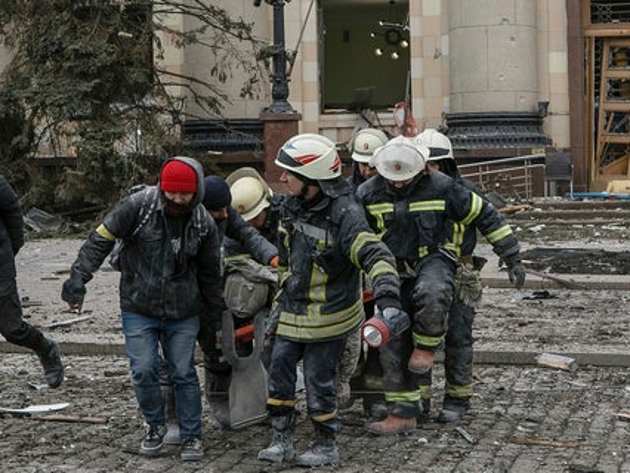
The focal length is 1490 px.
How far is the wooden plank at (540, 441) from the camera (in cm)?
814.8
